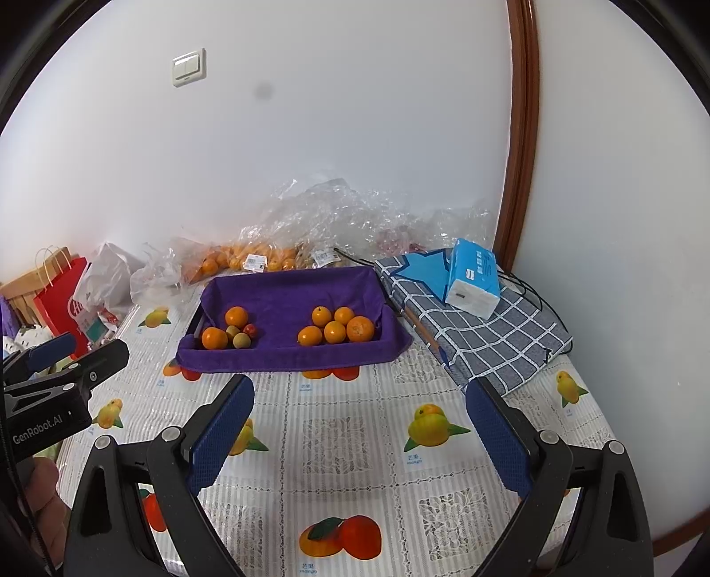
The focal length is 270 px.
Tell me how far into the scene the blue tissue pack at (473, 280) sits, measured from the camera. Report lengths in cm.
41.7cm
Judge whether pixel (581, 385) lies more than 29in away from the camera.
no
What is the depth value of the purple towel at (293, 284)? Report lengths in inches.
20.6in
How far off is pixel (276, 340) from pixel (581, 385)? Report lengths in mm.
510mm
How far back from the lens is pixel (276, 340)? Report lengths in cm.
41.4cm
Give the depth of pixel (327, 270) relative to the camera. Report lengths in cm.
52.3cm
